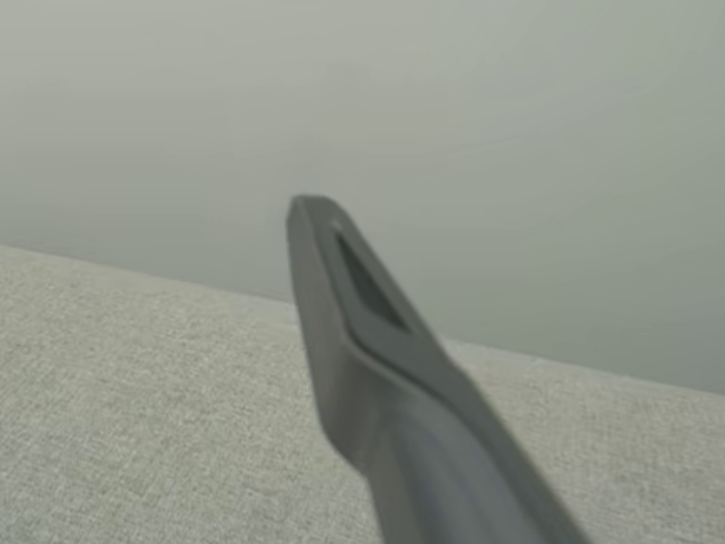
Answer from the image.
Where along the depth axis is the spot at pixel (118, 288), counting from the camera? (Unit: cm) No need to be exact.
about 43 cm

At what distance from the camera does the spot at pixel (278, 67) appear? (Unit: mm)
about 565 mm

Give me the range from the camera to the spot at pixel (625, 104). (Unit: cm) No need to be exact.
about 52 cm

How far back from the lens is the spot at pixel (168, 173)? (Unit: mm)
about 648 mm

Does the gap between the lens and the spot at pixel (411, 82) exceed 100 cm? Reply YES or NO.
NO

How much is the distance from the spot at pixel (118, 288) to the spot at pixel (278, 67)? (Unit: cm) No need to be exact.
about 22 cm

